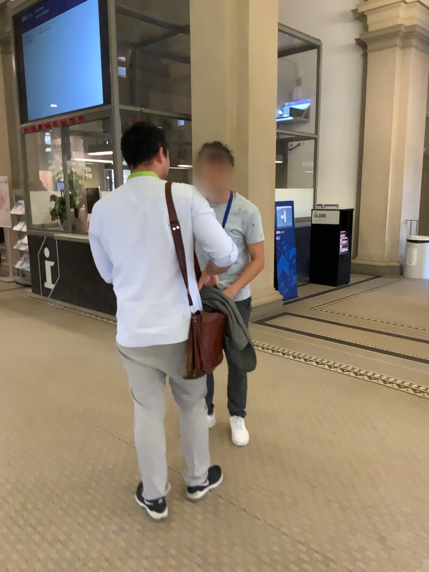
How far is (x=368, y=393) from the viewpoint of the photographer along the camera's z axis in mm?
3607

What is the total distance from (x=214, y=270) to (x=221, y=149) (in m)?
0.74

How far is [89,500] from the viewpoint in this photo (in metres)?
2.36

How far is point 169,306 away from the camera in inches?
78.9

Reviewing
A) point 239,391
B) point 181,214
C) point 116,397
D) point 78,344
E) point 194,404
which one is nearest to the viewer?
point 181,214

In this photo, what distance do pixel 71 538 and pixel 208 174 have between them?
73.8 inches

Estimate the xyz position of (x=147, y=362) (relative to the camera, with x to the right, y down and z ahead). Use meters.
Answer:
(-0.30, 0.34, 2.09)

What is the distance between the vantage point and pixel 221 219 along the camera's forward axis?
263 cm

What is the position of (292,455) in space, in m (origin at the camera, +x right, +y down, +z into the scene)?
(0.45, 1.00, 2.76)

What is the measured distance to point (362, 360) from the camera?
4.28 m

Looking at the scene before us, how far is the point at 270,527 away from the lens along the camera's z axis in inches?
85.2

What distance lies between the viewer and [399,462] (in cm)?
269

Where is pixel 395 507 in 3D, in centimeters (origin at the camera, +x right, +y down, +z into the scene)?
(88, 109, 231)

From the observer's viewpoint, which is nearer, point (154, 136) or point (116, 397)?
point (154, 136)

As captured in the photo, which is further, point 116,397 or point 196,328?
point 116,397

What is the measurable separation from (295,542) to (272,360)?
2345 mm

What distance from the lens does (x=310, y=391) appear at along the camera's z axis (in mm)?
3654

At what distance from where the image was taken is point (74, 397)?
3572 mm

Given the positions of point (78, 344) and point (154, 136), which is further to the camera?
point (78, 344)

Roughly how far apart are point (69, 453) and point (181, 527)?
0.97m

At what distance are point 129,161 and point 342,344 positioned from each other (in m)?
3.33

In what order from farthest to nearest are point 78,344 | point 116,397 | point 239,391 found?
point 78,344
point 116,397
point 239,391

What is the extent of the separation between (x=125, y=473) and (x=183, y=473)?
1.32 ft
